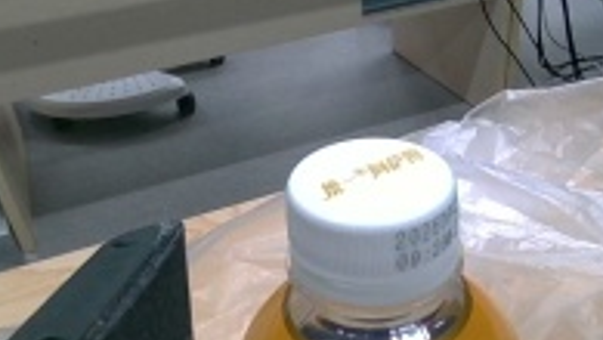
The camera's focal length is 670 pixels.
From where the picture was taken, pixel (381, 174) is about four inches away.
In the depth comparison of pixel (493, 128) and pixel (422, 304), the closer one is pixel (422, 304).
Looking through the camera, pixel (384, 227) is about four inches away.
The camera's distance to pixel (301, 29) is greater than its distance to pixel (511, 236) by forty-eight inches.
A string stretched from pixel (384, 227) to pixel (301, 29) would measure fifty-three inches.
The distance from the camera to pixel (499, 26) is sixty-three inches.
